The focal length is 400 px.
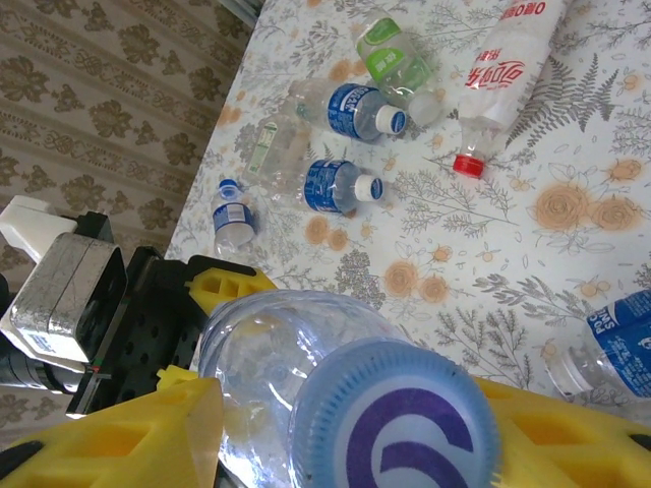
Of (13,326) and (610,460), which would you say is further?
(13,326)

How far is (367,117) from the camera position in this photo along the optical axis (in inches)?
18.38

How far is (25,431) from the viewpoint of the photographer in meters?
0.743

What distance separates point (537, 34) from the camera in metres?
0.357

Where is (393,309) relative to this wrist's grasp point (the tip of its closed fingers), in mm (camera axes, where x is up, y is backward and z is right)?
(-38, -351, 71)

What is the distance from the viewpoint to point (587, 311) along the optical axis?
33.0 centimetres

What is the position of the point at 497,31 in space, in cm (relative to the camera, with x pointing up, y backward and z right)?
(21.0, -38.8, 16.7)

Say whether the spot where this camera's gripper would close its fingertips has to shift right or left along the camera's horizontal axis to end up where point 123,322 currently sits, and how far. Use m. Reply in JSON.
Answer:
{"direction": "left", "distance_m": 0.107}

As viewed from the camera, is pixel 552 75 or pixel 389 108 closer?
pixel 552 75

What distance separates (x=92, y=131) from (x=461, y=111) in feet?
2.027

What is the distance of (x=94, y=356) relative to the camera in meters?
0.186

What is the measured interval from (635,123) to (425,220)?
0.666ft

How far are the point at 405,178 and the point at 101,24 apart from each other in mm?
577

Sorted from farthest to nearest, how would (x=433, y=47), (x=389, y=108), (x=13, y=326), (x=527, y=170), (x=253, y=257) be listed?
(x=253, y=257), (x=433, y=47), (x=389, y=108), (x=527, y=170), (x=13, y=326)

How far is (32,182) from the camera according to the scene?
0.648m

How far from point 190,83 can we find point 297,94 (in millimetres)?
357

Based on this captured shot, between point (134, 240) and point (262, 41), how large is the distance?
1.506 feet

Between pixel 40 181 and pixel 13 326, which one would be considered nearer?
pixel 13 326

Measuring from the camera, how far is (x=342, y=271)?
50.0 centimetres

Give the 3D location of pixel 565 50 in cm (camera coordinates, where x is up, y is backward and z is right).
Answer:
(19.1, -38.7, 23.3)

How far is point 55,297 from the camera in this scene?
14.6cm

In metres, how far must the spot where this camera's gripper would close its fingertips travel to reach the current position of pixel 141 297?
0.158

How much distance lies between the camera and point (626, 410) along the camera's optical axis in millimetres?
301

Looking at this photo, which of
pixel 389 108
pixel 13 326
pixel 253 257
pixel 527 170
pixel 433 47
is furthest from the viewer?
pixel 253 257

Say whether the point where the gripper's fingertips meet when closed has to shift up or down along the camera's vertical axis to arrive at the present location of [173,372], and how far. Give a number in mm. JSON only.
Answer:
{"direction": "down", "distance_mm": 27}

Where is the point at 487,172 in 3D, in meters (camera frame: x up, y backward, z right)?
(0.074, -0.410, 0.165)

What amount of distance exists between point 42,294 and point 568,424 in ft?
0.548
